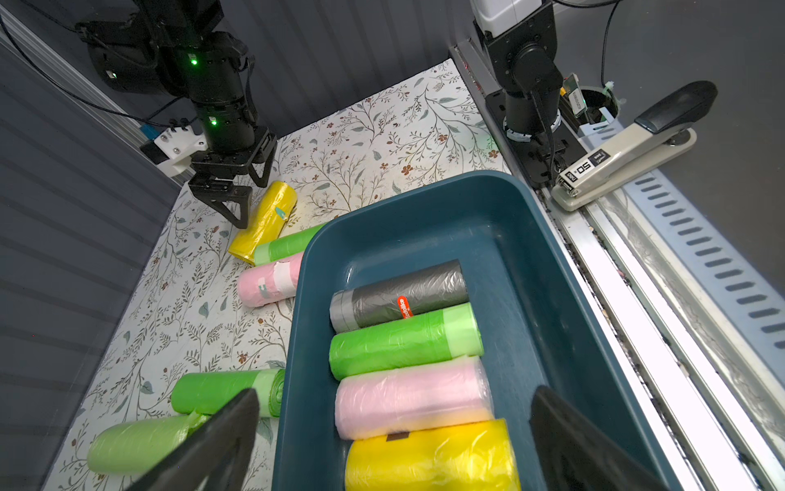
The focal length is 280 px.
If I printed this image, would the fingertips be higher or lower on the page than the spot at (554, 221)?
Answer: lower
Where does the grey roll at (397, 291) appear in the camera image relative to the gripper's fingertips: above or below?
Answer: above
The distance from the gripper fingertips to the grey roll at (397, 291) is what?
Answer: 19.0 cm
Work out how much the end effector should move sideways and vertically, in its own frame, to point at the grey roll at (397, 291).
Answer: 0.6 cm right / 8.2 cm down
